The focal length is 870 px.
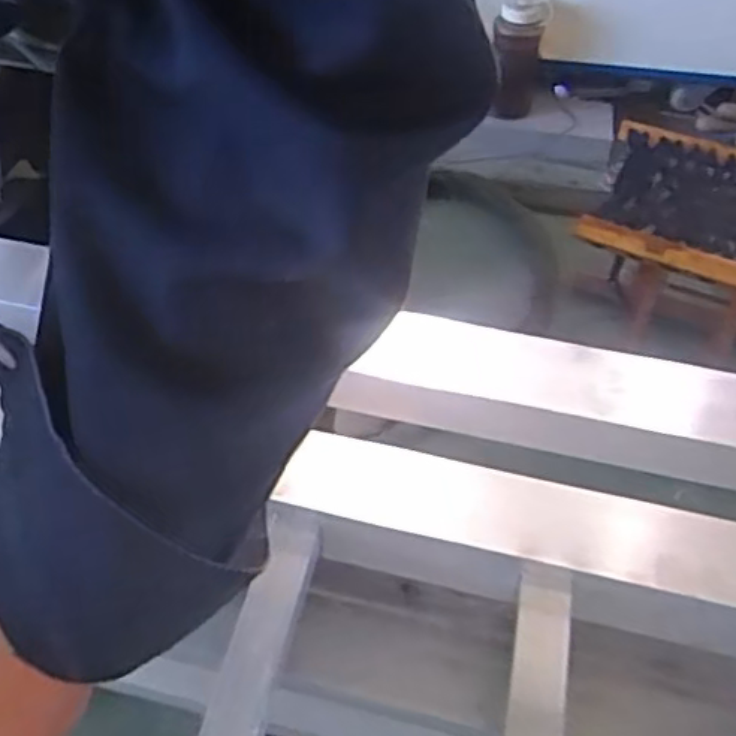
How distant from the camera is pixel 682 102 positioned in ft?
4.828

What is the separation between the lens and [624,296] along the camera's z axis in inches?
44.28

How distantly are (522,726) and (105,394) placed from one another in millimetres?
255

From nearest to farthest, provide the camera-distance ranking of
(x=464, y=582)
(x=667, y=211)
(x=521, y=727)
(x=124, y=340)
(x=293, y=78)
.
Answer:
(x=293, y=78) < (x=124, y=340) < (x=521, y=727) < (x=464, y=582) < (x=667, y=211)

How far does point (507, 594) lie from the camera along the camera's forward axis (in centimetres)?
47.4

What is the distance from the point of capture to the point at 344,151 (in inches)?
9.16

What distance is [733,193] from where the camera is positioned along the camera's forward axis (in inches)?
38.00

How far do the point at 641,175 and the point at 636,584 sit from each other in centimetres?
68.5

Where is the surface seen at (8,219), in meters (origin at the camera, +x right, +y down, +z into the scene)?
(-0.264, -0.110, 0.617)

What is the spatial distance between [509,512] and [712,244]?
57.3 centimetres

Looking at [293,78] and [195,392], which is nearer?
[293,78]

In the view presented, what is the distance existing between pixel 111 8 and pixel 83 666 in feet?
0.715

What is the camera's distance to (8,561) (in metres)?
0.279

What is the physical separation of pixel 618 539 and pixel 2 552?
0.967 ft

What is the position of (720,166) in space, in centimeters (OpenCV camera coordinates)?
(39.9, -23.2, 98.9)

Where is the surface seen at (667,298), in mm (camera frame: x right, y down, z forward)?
(367, -89, 1079)

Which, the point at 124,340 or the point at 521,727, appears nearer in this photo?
the point at 124,340

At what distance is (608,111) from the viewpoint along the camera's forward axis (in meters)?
1.431

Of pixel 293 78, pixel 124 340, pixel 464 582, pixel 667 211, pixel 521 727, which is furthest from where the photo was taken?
pixel 667 211

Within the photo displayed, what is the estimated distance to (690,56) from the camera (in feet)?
4.394

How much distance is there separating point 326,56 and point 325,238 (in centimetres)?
5.1

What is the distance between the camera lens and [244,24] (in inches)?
8.94
